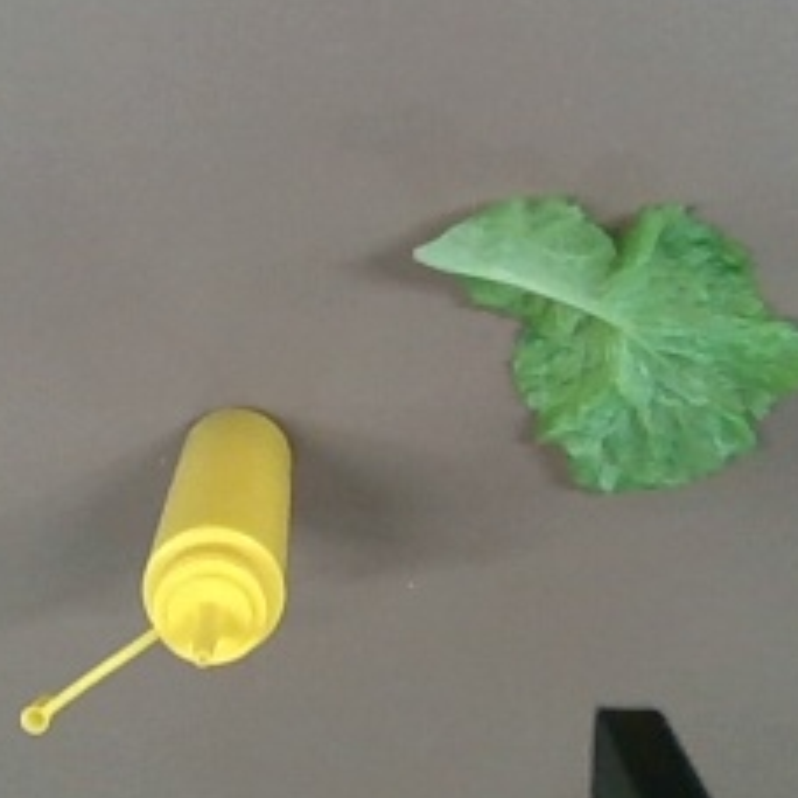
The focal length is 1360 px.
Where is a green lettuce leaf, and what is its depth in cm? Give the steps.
Position in the image: (649, 358)
Edge pixels: (544, 196), (725, 463)
Apparent size = sqrt((725 - 544)**2 + (463 - 196)**2) = 323 px
True size ~ 13.8 cm
Distance = focal length * true size / apparent size = 1360 * 13.8 / 323 = 58.1 cm
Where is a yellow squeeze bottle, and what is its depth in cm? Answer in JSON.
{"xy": [211, 586], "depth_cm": 43.6}
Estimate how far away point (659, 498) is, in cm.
58.5
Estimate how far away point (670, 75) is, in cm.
54.8
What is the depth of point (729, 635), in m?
0.596
